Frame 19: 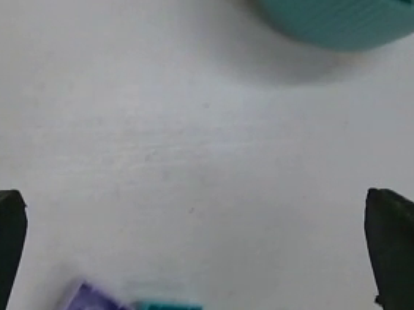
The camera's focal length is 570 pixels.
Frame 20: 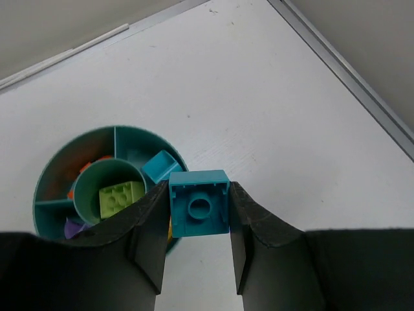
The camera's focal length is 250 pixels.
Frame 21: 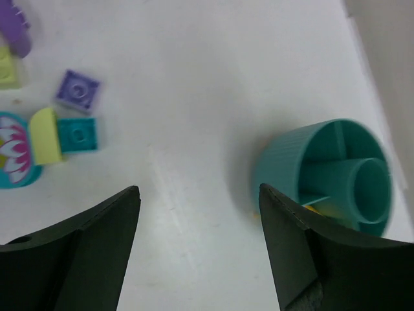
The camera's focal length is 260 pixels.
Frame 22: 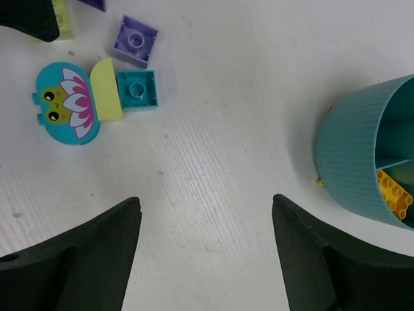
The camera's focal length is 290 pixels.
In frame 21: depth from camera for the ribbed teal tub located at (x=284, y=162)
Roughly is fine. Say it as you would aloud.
Twenty-six centimetres.
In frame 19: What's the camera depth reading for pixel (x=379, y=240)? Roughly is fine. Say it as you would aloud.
Fourteen centimetres.
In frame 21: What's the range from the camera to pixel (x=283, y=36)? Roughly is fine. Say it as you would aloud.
Thirty-seven centimetres.
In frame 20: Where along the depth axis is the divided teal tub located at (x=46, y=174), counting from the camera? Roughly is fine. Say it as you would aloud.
Twenty-four centimetres.
